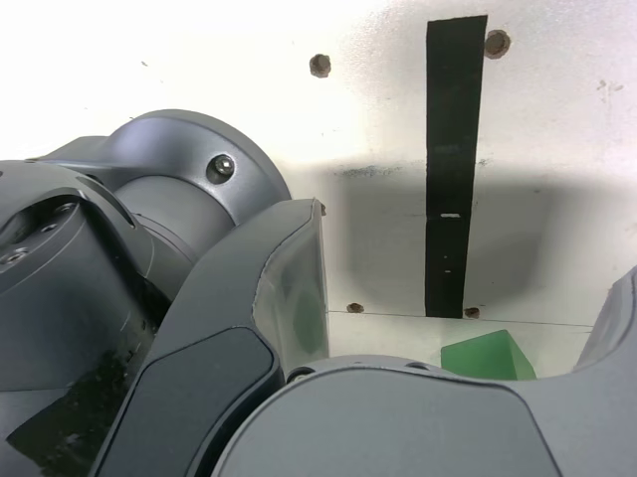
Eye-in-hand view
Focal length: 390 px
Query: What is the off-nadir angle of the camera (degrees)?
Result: 38
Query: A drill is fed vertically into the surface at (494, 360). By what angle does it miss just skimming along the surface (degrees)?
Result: 24
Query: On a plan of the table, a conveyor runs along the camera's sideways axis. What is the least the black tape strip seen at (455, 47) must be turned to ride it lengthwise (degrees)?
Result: 81
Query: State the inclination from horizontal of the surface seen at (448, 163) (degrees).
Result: 0
